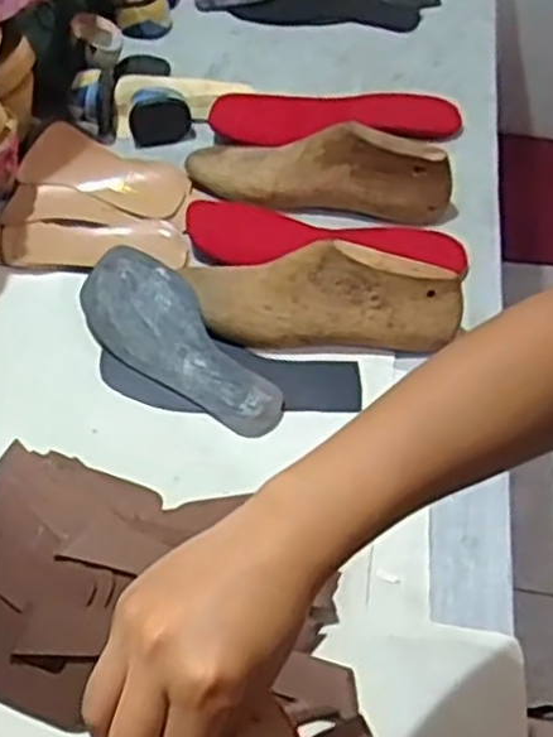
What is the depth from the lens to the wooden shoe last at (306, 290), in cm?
67.4
